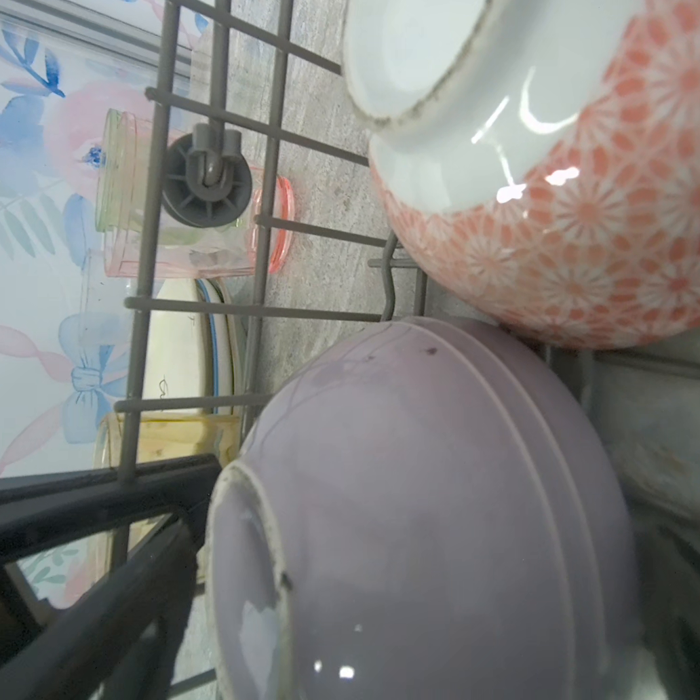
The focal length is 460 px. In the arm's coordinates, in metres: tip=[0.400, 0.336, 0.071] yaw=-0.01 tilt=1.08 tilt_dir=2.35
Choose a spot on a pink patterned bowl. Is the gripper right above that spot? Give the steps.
Pink patterned bowl: at (637, 65)
Going straight down, the gripper lands at: (409, 554)
Error right in the image: about 0.056 m
Error up in the image: about 0.074 m
Image right, in the arm's axes = (cos(yaw), sin(yaw)) = (cos(-0.01), sin(-0.01)) = (1.000, -0.010)
Image up, in the arm's axes = (-sin(yaw), cos(yaw)) = (0.010, 1.000)
Move = error right * image right + error up * image up = 0.056 * (1.000, -0.010) + 0.074 * (0.010, 1.000) = (0.057, 0.073) m
Target = tip + move = (0.400, 0.336) + (0.057, 0.073) = (0.457, 0.409) m
Length of the move = sqrt(0.057^2 + 0.073^2) = 0.093 m
Lined up (within 0.02 m)? 0.093 >= 0.02, so no
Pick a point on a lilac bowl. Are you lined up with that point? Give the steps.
Lilac bowl: at (420, 551)
Going straight down, the gripper lands at: (409, 554)
Error right in the image: about 0.017 m
Error up in the image: about 0.006 m
Image right, in the arm's axes = (cos(yaw), sin(yaw)) = (cos(-0.01), sin(-0.01)) = (1.000, -0.010)
Image up, in the arm's axes = (-sin(yaw), cos(yaw)) = (0.010, 1.000)
Move = error right * image right + error up * image up = 0.017 * (1.000, -0.010) + 0.006 * (0.010, 1.000) = (0.017, 0.006) m
Target = tip + move = (0.400, 0.336) + (0.017, 0.006) = (0.417, 0.342) m
Length of the move = sqrt(0.017^2 + 0.006^2) = 0.018 m
Lined up (within 0.02 m)? 0.018 < 0.02, so yes
